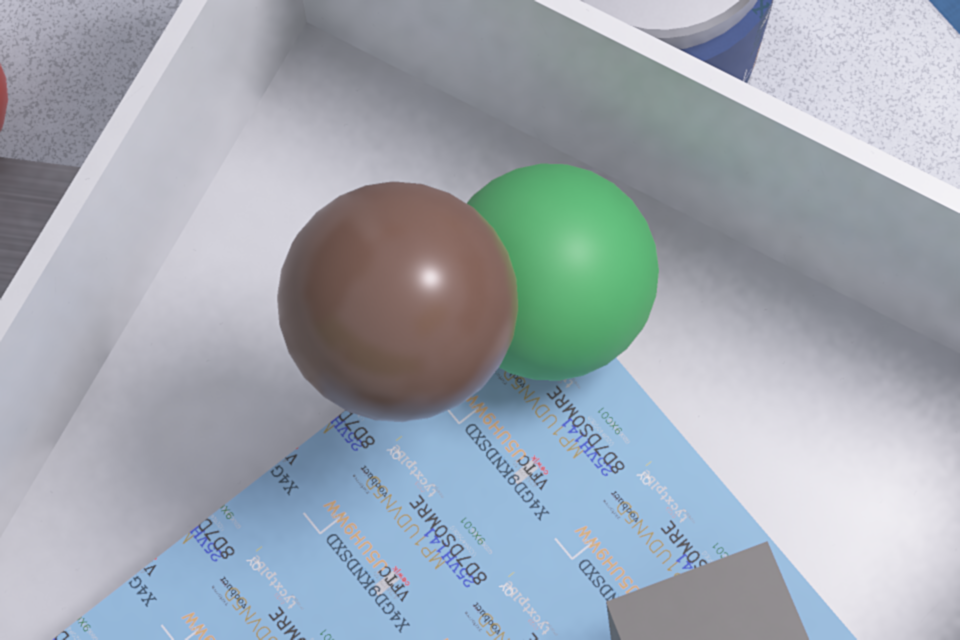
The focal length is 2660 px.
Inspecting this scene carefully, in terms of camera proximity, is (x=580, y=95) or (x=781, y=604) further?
(x=580, y=95)

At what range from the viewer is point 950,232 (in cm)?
78.0

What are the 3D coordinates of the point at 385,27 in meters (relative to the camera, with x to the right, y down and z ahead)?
(-0.031, -0.095, 0.867)

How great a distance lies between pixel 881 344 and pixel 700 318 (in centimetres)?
6.0

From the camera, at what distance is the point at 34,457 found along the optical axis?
2.776 feet

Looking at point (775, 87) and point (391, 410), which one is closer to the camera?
point (391, 410)

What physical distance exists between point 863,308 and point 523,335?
0.466 ft

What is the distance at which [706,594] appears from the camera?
0.771 meters

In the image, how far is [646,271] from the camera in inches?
31.50

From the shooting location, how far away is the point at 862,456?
86.3 cm

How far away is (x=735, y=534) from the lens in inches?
32.65

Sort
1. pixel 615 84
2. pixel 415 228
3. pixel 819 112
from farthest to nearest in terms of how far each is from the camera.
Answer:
pixel 819 112, pixel 615 84, pixel 415 228

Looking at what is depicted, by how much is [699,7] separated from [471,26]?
72 mm

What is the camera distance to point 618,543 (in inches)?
32.61

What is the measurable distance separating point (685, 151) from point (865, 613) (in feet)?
0.522

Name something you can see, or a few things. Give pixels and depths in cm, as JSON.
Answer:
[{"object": "ball", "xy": [397, 301], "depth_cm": 73.3}]

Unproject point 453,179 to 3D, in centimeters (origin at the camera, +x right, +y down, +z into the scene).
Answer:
(-0.9, -4.7, 88.8)

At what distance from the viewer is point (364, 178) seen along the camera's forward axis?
0.888 m
